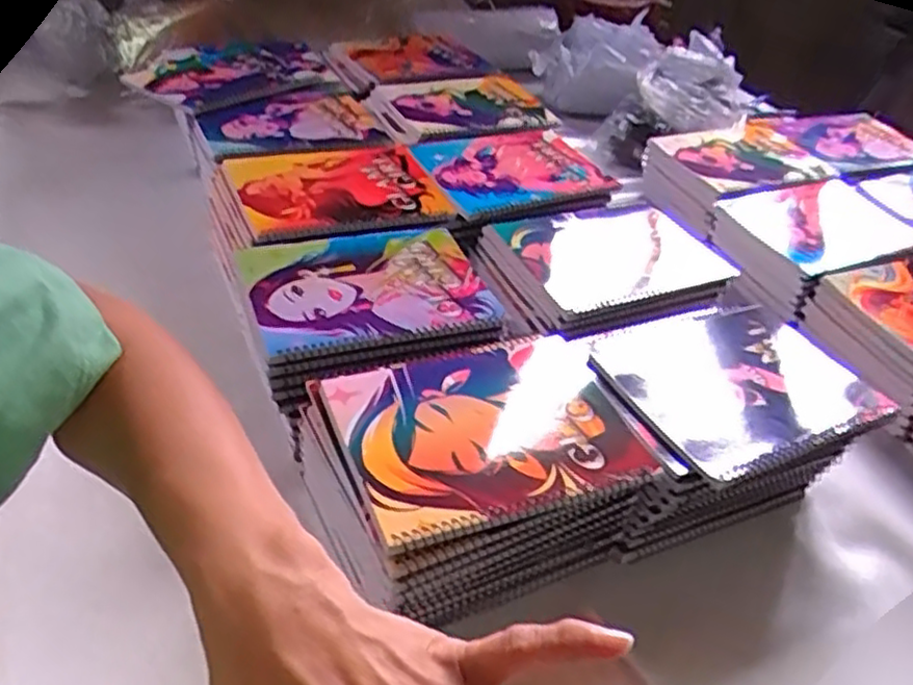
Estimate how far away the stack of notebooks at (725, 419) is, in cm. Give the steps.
Opposite edges: (637, 497), (899, 409)
Real size: about 23.0 cm
Apparent size = sqrt((899 - 637)^2 + (497 - 409)^2) = 276 px
Focal length: about 730 px
Distance from the camera = focal length * real size / apparent size = 730 * 23.0 / 276 = 60.8 cm
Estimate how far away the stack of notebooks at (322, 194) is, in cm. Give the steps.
Opposite edges: (224, 206), (437, 184)
Real size: about 21.7 cm
Apparent size = sqrt((437 - 224)^2 + (206 - 184)^2) = 214 px
Distance from the camera = focal length * real size / apparent size = 730 * 21.7 / 214 = 74.0 cm
